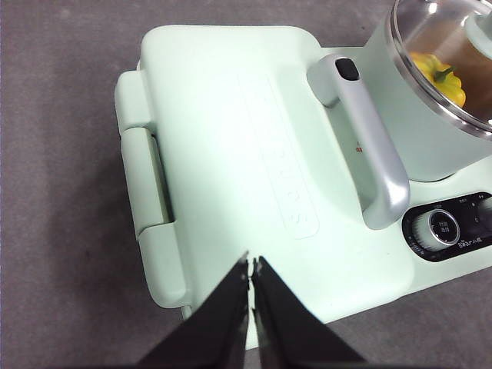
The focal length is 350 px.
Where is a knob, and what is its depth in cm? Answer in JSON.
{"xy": [436, 228], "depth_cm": 30.2}
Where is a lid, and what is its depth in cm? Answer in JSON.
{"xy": [450, 69], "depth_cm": 33.4}
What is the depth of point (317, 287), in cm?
23.2
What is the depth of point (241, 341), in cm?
9.5
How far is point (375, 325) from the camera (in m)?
0.329
